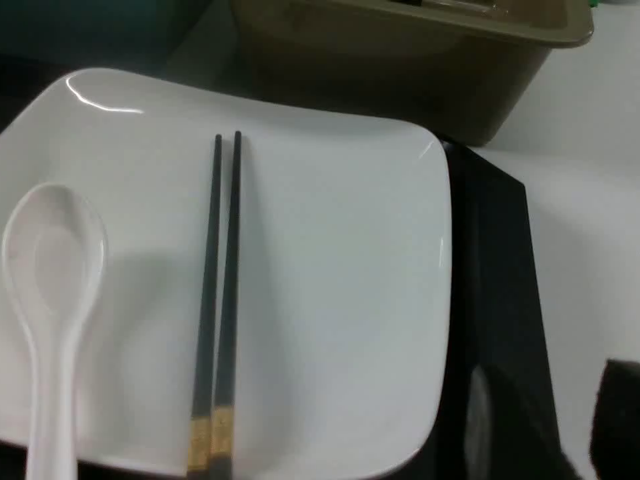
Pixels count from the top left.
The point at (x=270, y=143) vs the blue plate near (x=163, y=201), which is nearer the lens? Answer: Not in this picture.
What's the distance to the point at (x=449, y=221) from the camera position? Roughly is fine. Spell it out. Answer: Thirty centimetres.
Where in the image can you see a plate? Answer: (x=333, y=266)
